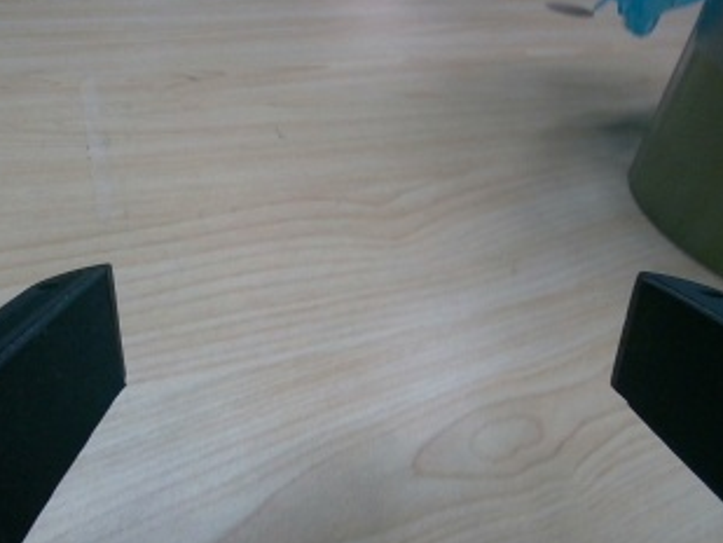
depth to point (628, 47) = 46.1cm
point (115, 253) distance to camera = 19.3cm
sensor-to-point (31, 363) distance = 6.3cm
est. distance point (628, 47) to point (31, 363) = 52.7cm
